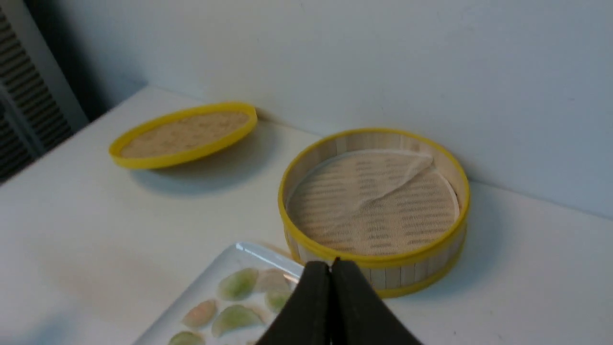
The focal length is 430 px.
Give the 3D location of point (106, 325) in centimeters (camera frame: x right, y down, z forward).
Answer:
(-26.5, 18.4, 55.3)

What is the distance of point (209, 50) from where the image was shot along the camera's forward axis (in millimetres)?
838

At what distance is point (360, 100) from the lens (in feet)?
2.318

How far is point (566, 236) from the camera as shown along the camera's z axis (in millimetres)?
580

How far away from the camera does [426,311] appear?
0.528 metres

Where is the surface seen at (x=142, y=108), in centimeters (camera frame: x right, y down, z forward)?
(-40.0, -16.8, 101.1)

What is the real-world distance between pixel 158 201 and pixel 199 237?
13.2 centimetres

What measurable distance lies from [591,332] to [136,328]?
0.529m

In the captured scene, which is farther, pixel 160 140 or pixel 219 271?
pixel 160 140

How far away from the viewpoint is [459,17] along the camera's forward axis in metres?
0.530

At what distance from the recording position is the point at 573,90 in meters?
0.510

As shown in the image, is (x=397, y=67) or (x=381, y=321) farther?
(x=397, y=67)

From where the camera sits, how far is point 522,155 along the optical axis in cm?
60.7

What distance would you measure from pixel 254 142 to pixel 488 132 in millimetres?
417

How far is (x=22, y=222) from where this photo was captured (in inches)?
29.37

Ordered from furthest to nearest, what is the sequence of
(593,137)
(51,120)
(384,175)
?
1. (51,120)
2. (384,175)
3. (593,137)

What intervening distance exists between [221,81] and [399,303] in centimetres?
57.3

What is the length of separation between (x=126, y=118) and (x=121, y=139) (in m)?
0.193

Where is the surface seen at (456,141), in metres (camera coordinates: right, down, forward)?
(0.212, -0.059, 0.655)

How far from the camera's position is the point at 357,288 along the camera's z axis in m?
0.097

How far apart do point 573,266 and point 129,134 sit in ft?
2.491

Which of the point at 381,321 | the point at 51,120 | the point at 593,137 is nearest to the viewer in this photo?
the point at 381,321

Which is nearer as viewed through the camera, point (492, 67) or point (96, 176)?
point (492, 67)
